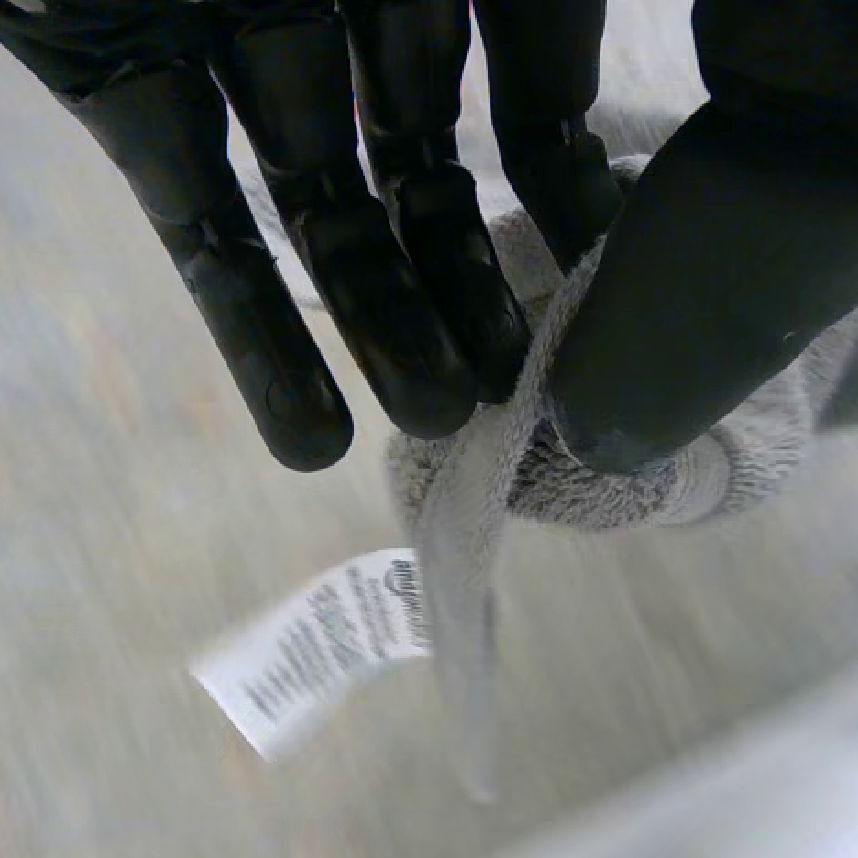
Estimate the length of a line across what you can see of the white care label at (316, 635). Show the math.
True span ≈ 8.0 cm
Opposite edges: (290, 596), (350, 686)
Apparent span = √((350 - 290)² + (686 - 596)²) = 108 px
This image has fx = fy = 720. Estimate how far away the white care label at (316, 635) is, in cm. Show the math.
Depth = focal length · true span / apparent span = 720 · 8.0 / 108 = 53.3 cm
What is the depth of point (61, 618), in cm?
49.5
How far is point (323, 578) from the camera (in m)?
0.533
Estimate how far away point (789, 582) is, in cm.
61.6
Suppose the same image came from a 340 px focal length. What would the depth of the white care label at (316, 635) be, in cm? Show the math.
Depth = focal length · true span / apparent span = 340 · 8.0 / 108 = 25.2 cm
